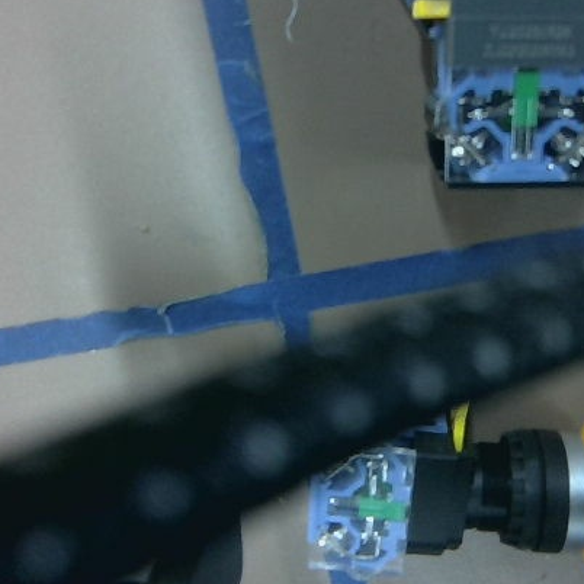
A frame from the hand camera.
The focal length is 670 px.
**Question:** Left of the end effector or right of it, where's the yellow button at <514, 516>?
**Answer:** right

